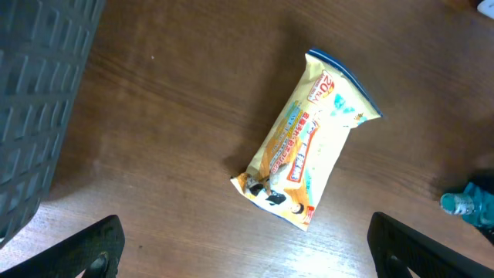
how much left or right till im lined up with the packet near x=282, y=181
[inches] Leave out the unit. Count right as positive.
+1.6
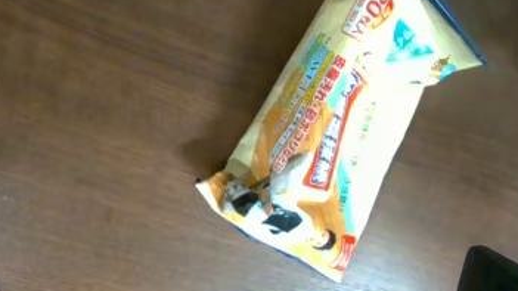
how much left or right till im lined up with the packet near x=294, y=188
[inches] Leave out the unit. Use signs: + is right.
+1.6
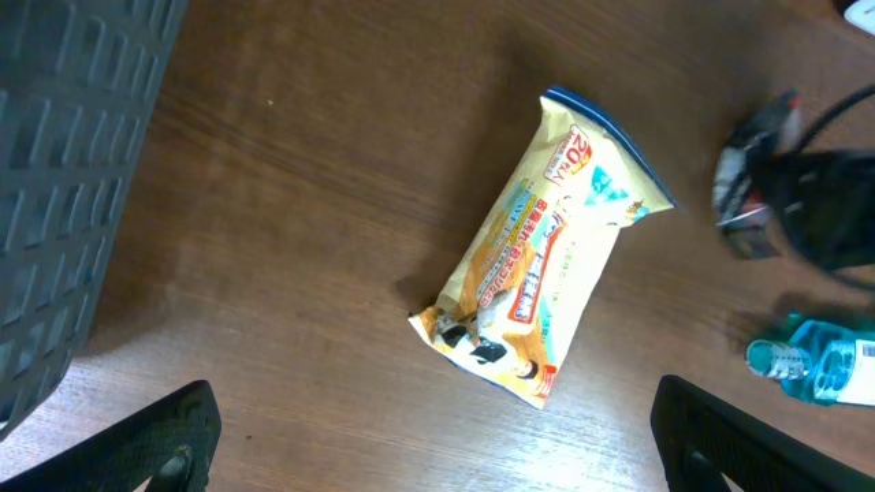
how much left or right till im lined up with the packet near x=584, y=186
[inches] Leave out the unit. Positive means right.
+4.0
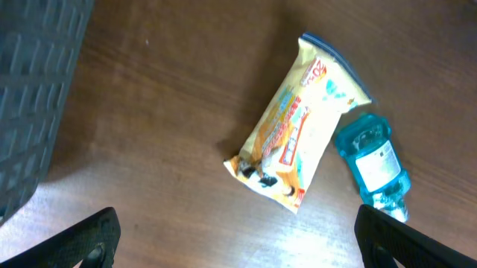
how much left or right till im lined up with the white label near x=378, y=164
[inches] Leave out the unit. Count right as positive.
+7.8
